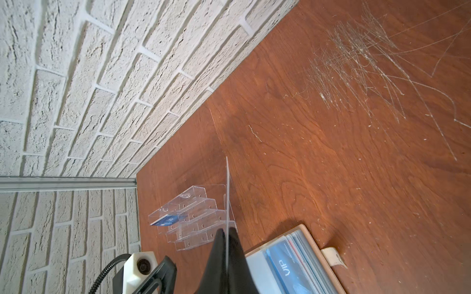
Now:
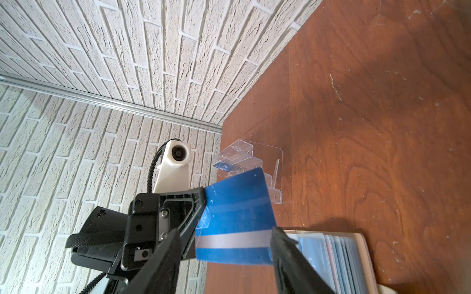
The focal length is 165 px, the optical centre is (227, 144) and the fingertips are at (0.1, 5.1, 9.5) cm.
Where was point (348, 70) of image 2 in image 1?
[260, 123]
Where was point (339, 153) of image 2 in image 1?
[271, 176]
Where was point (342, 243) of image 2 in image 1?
[297, 235]
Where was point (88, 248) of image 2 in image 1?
out of view
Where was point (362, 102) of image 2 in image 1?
[274, 142]
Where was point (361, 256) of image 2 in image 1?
[307, 238]
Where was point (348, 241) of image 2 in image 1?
[299, 232]
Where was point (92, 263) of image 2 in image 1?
out of view
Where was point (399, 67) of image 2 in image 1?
[287, 122]
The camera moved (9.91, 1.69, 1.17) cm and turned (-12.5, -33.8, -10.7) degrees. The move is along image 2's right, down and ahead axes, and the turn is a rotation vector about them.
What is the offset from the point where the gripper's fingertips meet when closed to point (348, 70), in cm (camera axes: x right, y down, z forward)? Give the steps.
Same point in image 1: (260, 123)
Lens distortion: small
Corrected for the turn = (260, 123) rotated by (12.5, 33.8, 10.7) degrees = (410, 89)
Parallax in x = 410 - 348 = 62 px
Pixels from centre = 410 - 227 = 183 px
Depth = (focal length * move right - pixels from centre * move ahead) / parallax = (165 * 9.91 - 183 * 1.17) / 62 = (1635.15 - 214.11) / 62 = 1421.04 / 62 = 22.9 cm
Right of the camera ≈ 16.9 cm
Down from the camera ≈ -9.5 cm
From the fingertips = (right, down, depth) - fingertips = (16.9, -9.5, 22.9) - (0.1, 5.1, 9.5) = (16.8, -14.6, 13.4) cm
Would closing now pinch that exact spot? no
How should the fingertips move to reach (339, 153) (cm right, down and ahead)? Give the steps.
Same point in image 1: (271, 176)
Lens distortion: small
Corrected for the turn = (271, 176) rotated by (12.5, 33.8, 10.7) degrees = (403, 167)
Parallax in x = 403 - 339 = 64 px
Pixels from centre = 403 - 227 = 176 px
Depth = (focal length * move right - pixels from centre * move ahead) / parallax = (165 * 9.91 - 176 * 1.17) / 64 = (1635.15 - 205.92) / 64 = 1429.23 / 64 = 22.3 cm
Right of the camera = (x - centre x) * depth / focal length = (339 - 227) * 22.3 / 165 = 15.1 cm
Down from the camera = (y - centre y) * depth / focal length = (153 - 144) * 22.3 / 165 = 1.2 cm
From the fingertips = (right, down, depth) - fingertips = (15.1, 1.2, 22.3) - (0.1, 5.1, 9.5) = (15.0, -3.9, 12.8) cm
Would closing now pinch that exact spot? no
